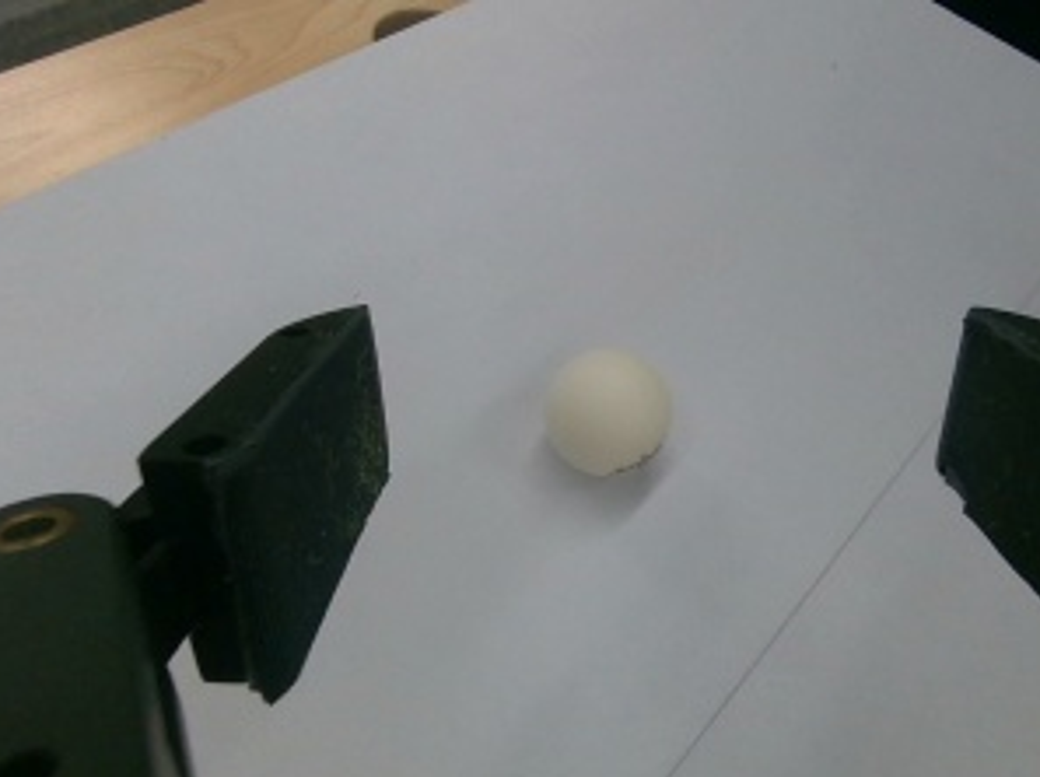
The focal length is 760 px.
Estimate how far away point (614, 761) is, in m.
0.20
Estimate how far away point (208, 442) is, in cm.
7.3
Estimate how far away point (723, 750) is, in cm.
21.0
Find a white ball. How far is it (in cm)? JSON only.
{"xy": [607, 404], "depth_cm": 22.6}
